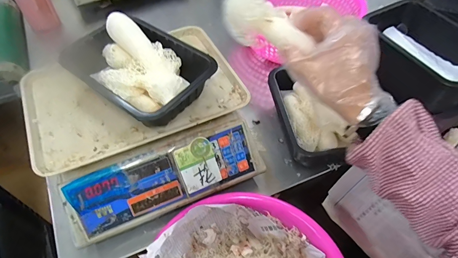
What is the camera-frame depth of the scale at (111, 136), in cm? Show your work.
Opposite edges: (31, 168), (249, 94)
Real span across the line of sight ~ 39.6 cm
Span in the image = sqrt((249 - 31)**2 + (168 - 94)**2) = 230 px
Focal length ~ 300 px
Depth = focal length * real span / span in the image = 300 * 39.6 / 230 = 51.7 cm
